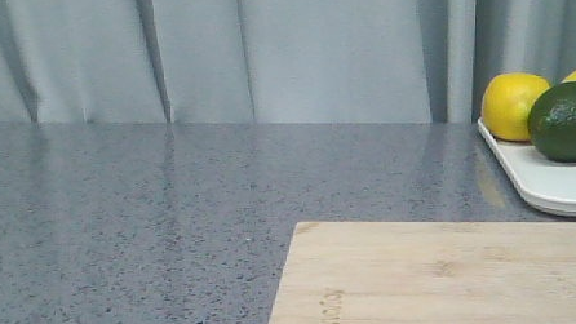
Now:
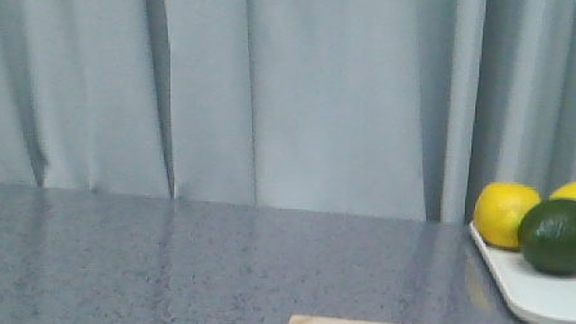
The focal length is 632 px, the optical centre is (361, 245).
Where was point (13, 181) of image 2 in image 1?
[6, 119]
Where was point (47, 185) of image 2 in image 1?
[41, 120]
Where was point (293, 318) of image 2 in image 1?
[299, 224]
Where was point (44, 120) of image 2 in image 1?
[28, 53]
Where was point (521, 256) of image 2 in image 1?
[532, 147]
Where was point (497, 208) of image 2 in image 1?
[505, 100]
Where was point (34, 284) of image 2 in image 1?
[36, 216]
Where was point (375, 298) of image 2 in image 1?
[382, 201]
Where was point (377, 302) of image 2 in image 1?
[385, 205]
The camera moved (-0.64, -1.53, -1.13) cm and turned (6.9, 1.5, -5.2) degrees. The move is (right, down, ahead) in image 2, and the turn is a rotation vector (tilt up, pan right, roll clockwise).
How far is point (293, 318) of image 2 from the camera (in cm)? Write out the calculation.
In image 1: (299, 224)
Lens distortion: small
Without the rotation = (299, 224) rotated by (-6.9, -1.5, 5.2) degrees = (281, 294)
Shift in y = 294 - 318 = -24 px
Pixels from centre = 294 - 245 = 49 px
Depth = (focal length × move down - pixels from centre × move ahead) / shift = (632 × (-1.53) - 49 × (-1.13)) / (-24) = (-966.96 - (-55.37)) / (-24) = -911.59 / (-24) = 38.0 cm
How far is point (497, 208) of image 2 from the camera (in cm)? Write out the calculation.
In image 1: (505, 100)
Lens distortion: small
Without the rotation = (505, 100) rotated by (-6.9, -1.5, 5.2) degrees = (494, 191)
Shift in y = 191 - 208 = -17 px
Pixels from centre = 191 - 245 = -54 px
Depth = (focal length × move down - pixels from centre × move ahead) / shift = (632 × (-1.53) - (-54) × (-1.13)) / (-17) = (-966.96 - 61.02) / (-17) = -1027.98 / (-17) = 60.5 cm
